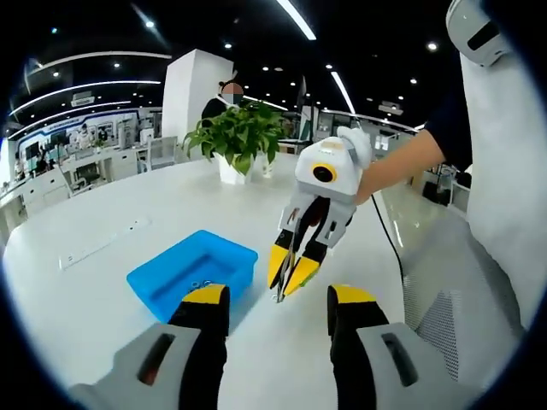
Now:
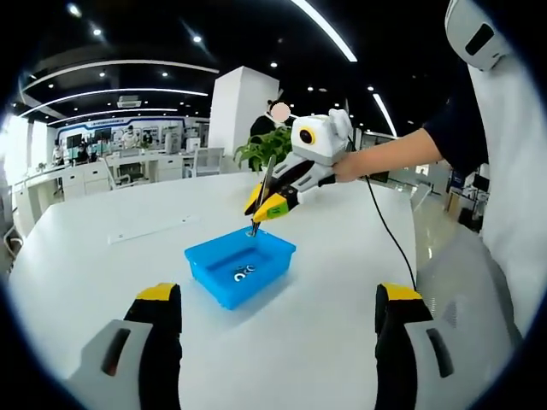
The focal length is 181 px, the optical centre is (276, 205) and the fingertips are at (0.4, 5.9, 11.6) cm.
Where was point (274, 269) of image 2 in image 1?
[235, 286]
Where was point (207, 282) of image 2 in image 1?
[156, 311]
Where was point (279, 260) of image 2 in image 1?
[239, 275]
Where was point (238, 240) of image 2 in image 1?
[191, 248]
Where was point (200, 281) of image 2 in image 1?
[150, 309]
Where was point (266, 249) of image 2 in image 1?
[223, 257]
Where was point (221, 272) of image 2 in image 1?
[173, 294]
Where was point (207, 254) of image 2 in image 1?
[154, 274]
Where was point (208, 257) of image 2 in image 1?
[156, 278]
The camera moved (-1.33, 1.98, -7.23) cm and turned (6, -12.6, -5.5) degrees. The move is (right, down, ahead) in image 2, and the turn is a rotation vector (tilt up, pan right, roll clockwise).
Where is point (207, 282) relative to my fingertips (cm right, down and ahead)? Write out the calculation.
Match in image 1: (156, 311)
Lens distortion: too large to triangulate
Estimated depth ≈ 23.4 cm
Right of the camera ≈ -10.2 cm
Down from the camera ≈ 11.3 cm
Offset = (right, down, depth) - fingertips = (-10.2, 11.3, 23.4) - (0.4, 5.9, 11.6) = (-10.6, 5.4, 11.8) cm
Between the fingers? no
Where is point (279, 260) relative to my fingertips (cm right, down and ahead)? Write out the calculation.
Match in image 1: (239, 275)
Lens distortion: small
With the camera's turn undone = (239, 275) rotated by (-6, 12.6, 5.5) degrees = (271, 294)
Parallax in y = 294 - 260 = 34 px
Pixels from centre = 294 - 205 = 89 px
Depth = (focal length × move down - pixels from centre × move ahead) / parallax = (181 × 1.98 - 89 × (-7.23)) / 34 = (358.38 - (-643.47)) / 34 = 1001.85 / 34 = 29.5 cm
Right of the camera ≈ 0.4 cm
Down from the camera ≈ 9.4 cm
Offset = (right, down, depth) - fingertips = (0.4, 9.4, 29.5) - (0.4, 5.9, 11.6) = (0.0, 3.5, 17.9) cm
Between the fingers? no
